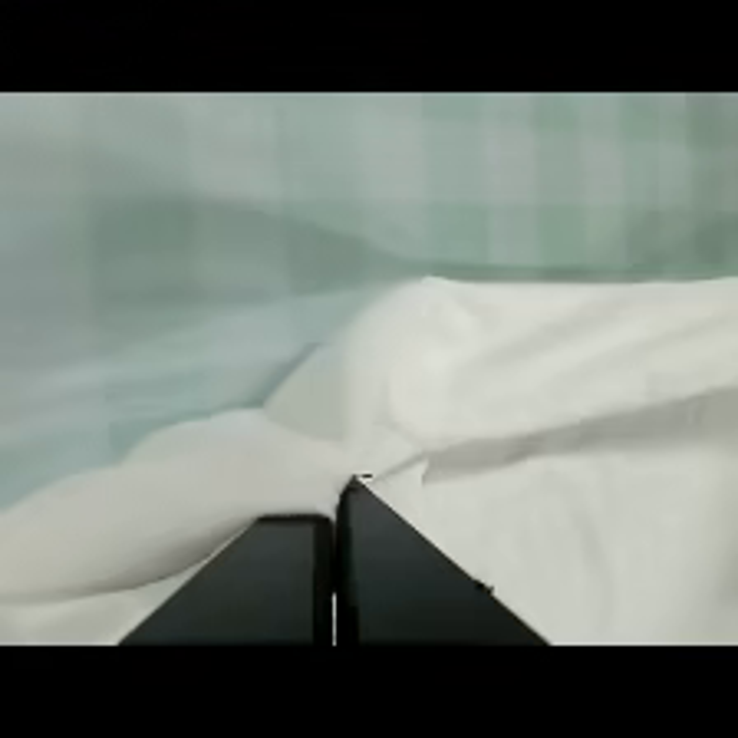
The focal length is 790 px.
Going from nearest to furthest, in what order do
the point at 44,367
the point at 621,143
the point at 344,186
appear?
the point at 44,367, the point at 344,186, the point at 621,143

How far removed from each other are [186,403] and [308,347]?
0.058 m

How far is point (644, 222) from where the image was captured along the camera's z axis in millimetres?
469

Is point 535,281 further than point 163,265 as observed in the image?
Yes

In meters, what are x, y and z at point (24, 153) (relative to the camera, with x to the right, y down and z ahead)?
(-0.100, -0.072, 0.248)

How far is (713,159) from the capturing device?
52.2cm

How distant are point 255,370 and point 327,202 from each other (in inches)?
3.05

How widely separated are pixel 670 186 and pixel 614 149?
61 millimetres

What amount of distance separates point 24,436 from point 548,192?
289mm

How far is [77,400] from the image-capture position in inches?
10.10

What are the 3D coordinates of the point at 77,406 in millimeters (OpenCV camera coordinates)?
(-86, 8, 257)

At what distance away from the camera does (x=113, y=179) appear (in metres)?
0.266

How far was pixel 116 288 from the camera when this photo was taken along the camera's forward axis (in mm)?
266

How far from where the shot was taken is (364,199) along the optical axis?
33.4 centimetres

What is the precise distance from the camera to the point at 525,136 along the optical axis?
402 mm

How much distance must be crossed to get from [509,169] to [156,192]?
193mm

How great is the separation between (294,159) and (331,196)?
0.021 metres

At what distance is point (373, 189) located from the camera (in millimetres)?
338

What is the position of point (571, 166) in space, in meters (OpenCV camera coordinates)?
(0.123, -0.116, 0.426)

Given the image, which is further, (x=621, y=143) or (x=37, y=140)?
(x=621, y=143)

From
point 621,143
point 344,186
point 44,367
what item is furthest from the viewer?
point 621,143

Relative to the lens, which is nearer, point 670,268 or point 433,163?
point 433,163

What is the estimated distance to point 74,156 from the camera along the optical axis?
0.847 ft
